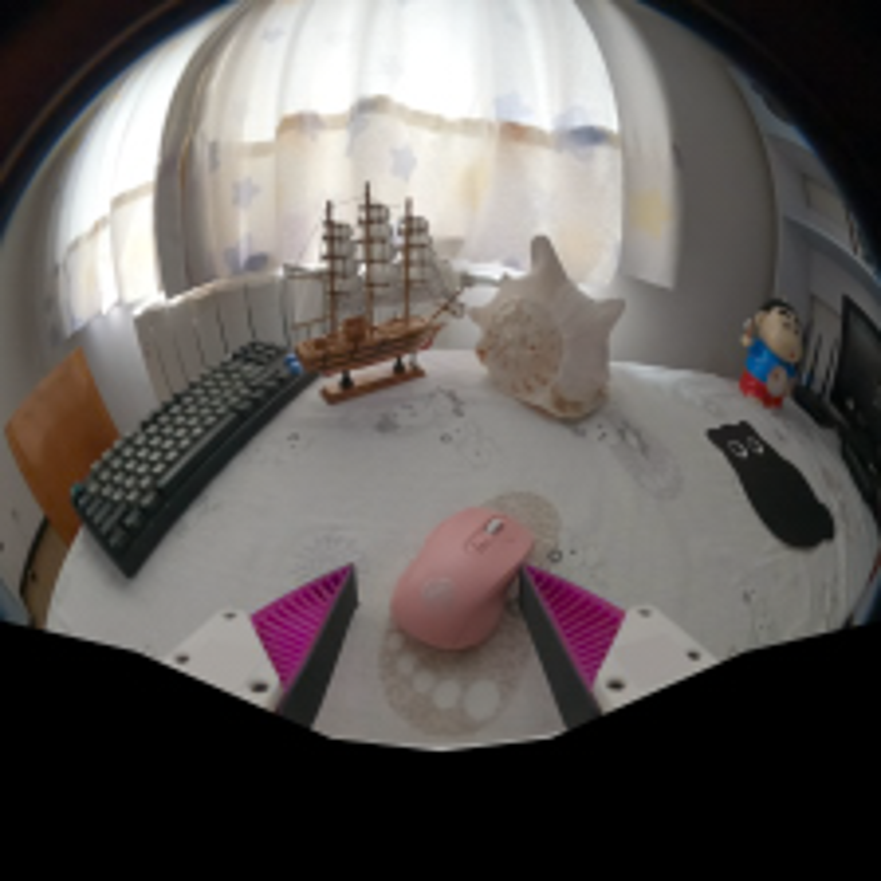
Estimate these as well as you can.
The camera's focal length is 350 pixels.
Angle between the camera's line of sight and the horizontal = 37 degrees
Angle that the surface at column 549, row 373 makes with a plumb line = 13 degrees
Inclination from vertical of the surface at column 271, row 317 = 0 degrees
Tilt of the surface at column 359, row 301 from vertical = 6 degrees
